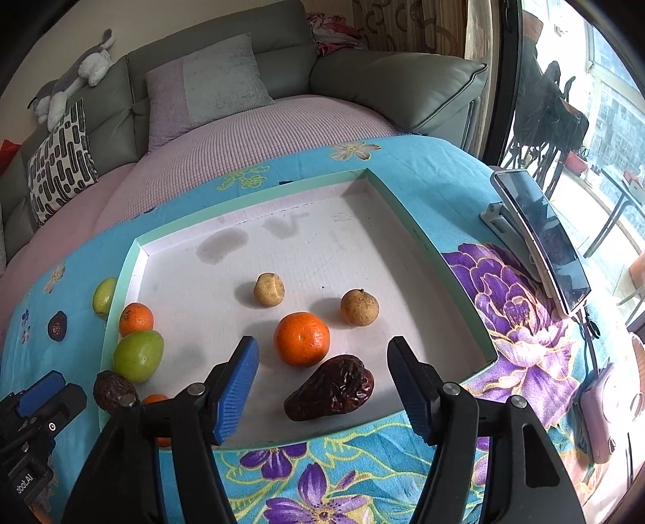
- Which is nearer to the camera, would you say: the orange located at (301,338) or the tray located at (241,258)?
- That's the orange.
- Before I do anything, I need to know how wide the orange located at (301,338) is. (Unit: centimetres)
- That'd be about 3.5 cm.
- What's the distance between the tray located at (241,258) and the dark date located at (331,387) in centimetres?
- Best guess: 15.4 cm.
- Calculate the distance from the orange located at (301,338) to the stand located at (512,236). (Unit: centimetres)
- Just about 24.4 cm.
